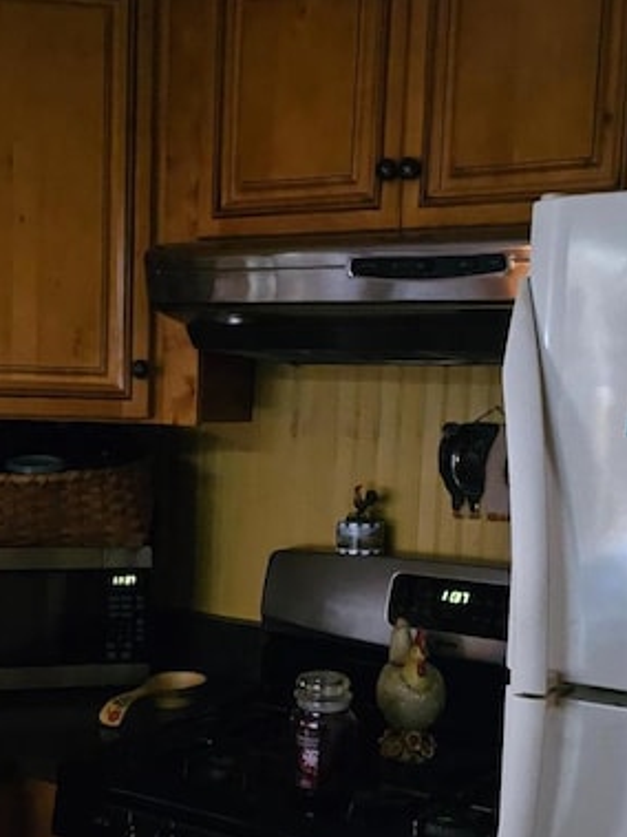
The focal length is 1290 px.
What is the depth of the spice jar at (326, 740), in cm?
183.0
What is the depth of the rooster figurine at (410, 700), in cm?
198.4
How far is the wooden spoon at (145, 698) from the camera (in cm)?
221.1
